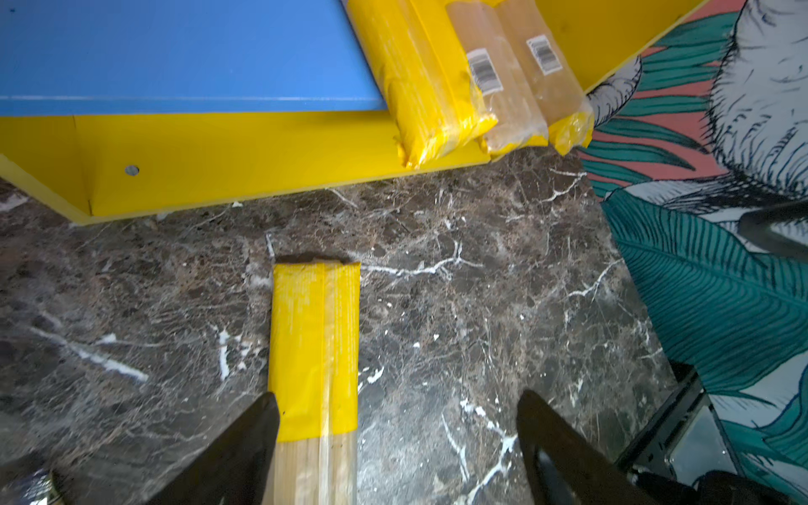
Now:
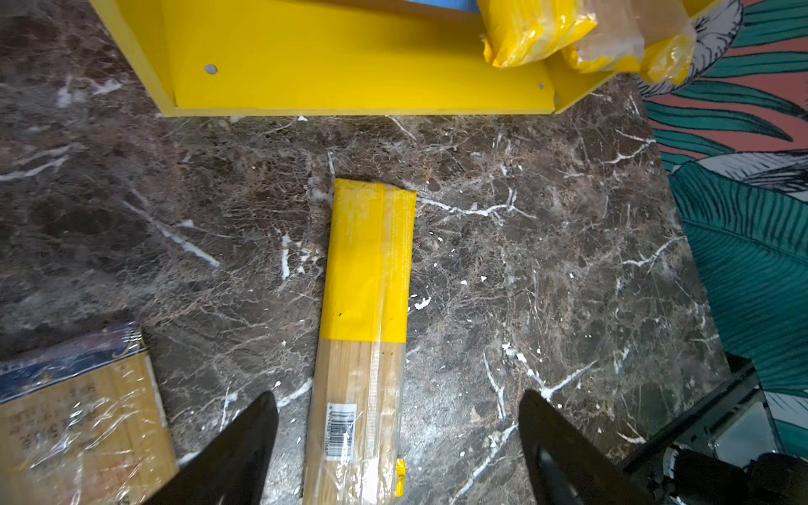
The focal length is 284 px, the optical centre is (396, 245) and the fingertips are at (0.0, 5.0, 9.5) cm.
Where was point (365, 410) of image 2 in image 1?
out of view
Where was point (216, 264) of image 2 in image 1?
[144, 379]
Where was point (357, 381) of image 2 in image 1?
[305, 484]
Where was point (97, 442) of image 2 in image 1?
out of view
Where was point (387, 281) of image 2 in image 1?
[333, 366]
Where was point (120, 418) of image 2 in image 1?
out of view
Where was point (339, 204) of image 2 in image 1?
[279, 292]
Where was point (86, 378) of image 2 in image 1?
out of view
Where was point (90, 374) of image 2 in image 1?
out of view
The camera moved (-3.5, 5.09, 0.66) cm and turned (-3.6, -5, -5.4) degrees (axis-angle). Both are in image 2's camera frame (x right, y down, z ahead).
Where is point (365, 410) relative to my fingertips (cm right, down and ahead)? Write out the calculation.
Same point in image 1: out of view, so can't triangulate
Depth by eye ≈ 23.1 cm
Right of the camera ≈ -2.6 cm
Down from the camera ≈ 12.6 cm
Offset = (right, down, depth) − fingertips = (-2.6, 12.6, 23.1) − (0.0, 5.0, 9.5) = (-2.6, 7.6, 13.6) cm
Would the fingertips close on that exact spot? no
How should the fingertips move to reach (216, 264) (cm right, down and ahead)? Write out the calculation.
Same point in image 1: (144, 379)
Lens distortion: small, but non-square pixels can throw off triangulation
Depth by eye ≈ 24.0 cm
Right of the camera = (x − centre x) × depth / focal length = (216 − 396) × 24.0 / 284 = -15.2 cm
Down from the camera = (y − centre y) × depth / focal length = (264 − 245) × 24.0 / 284 = 1.6 cm
Offset = (right, down, depth) − fingertips = (-15.2, 1.6, 24.0) − (0.0, 5.0, 9.5) = (-15.2, -3.4, 14.5) cm
Would the fingertips close on that exact spot? no
